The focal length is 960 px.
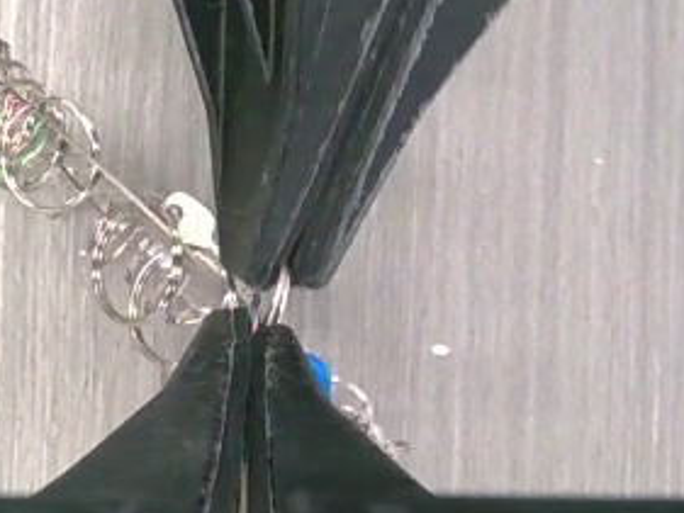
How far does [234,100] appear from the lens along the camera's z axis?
0.155 metres

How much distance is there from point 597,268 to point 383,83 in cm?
26.0

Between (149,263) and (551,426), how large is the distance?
16.5 centimetres

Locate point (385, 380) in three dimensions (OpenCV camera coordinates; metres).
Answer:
(0.015, 0.045, 0.353)

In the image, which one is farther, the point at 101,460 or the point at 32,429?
the point at 32,429

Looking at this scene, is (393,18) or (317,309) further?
(317,309)

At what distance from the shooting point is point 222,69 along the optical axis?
15.8 cm

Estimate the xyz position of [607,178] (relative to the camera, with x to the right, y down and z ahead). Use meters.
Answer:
(0.101, -0.030, 0.376)

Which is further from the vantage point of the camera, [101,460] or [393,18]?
[393,18]

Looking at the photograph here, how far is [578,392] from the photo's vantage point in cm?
37.5

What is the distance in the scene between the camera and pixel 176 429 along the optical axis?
0.095m

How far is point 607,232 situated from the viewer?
376mm

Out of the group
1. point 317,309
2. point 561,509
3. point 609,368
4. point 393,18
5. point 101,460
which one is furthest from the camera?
point 609,368

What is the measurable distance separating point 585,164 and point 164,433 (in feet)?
1.000

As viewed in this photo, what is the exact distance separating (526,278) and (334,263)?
8.67 inches

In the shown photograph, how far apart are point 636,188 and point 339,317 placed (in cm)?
12.9

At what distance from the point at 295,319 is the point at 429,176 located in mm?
73

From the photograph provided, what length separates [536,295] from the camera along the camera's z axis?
36.9 centimetres

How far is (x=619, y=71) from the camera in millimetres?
376

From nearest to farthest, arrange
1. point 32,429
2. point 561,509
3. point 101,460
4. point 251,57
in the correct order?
point 561,509 → point 101,460 → point 251,57 → point 32,429

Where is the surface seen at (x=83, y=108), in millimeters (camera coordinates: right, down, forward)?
(-88, -51, 319)

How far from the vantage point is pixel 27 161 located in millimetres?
314

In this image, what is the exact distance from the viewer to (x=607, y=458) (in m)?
0.380
